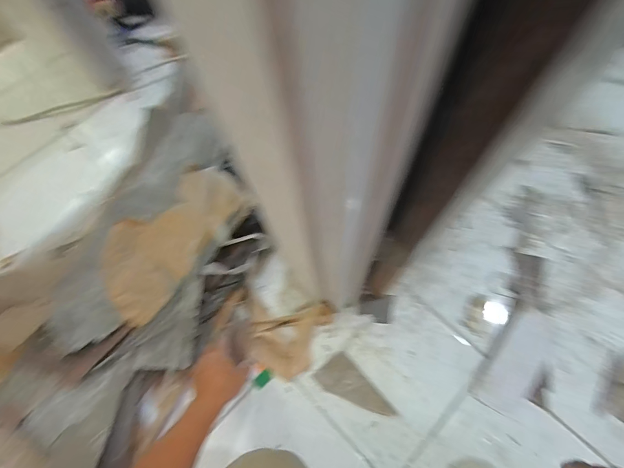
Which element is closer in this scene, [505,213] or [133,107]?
[505,213]

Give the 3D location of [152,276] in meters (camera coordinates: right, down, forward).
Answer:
(-0.332, 0.089, 0.660)

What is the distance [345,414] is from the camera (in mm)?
613

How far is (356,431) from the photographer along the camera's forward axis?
0.60 metres

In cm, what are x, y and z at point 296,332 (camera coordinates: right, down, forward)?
(-3.4, 20.9, 67.4)

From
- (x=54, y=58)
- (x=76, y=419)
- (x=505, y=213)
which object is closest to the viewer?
(x=76, y=419)

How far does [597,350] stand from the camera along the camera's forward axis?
24.40 inches

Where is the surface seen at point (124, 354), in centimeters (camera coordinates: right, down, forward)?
(-36.9, 23.6, 62.2)

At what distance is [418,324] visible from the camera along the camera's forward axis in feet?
2.21

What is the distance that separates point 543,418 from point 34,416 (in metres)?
0.95

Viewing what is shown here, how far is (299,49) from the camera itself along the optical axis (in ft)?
0.47

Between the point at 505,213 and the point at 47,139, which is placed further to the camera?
the point at 47,139

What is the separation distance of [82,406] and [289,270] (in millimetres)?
464

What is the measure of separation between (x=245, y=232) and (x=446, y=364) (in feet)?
1.61

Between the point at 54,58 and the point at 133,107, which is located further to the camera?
the point at 54,58

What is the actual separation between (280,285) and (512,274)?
50.6 cm

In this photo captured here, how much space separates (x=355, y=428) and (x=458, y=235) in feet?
1.52

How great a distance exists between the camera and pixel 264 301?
700 millimetres

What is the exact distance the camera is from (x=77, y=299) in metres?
0.63

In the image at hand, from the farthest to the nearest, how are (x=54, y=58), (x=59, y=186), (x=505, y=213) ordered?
(x=54, y=58) > (x=59, y=186) > (x=505, y=213)

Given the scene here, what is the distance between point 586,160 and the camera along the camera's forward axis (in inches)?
30.08

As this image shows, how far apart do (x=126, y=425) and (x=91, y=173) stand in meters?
0.72

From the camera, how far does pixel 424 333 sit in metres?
0.67
